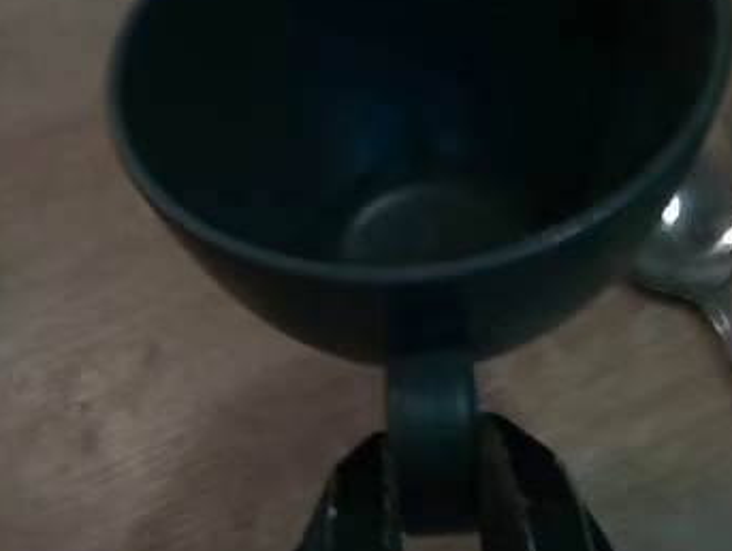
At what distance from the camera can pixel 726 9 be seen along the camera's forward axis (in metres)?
0.111

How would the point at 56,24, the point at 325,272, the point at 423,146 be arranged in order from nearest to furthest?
the point at 325,272
the point at 423,146
the point at 56,24

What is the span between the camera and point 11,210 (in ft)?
1.045

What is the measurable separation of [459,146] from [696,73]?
0.216 feet

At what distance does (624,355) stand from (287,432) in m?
0.092

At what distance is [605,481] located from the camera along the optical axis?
0.205 m

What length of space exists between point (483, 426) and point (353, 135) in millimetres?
82

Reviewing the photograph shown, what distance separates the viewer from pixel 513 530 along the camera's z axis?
8.3cm

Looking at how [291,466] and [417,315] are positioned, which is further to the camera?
[291,466]

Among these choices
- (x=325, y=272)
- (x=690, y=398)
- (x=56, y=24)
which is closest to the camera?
(x=325, y=272)

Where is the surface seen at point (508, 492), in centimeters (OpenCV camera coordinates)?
(1.5, 2.3, 8.9)

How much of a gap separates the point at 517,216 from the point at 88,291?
0.164 metres

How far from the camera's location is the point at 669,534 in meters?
0.193

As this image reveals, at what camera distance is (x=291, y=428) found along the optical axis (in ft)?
0.761

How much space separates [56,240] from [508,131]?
189mm

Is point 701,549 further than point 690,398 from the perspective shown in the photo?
No

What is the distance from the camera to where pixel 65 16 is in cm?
41.0

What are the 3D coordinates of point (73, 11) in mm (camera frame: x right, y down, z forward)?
(-135, -122, 411)

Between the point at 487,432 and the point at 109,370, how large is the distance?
0.586ft

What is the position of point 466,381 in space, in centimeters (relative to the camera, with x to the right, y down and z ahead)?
(1.3, 1.3, 10.9)

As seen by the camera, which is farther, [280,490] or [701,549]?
[280,490]

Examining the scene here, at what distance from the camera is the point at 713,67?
0.352 feet

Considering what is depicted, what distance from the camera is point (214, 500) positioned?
22.1 cm
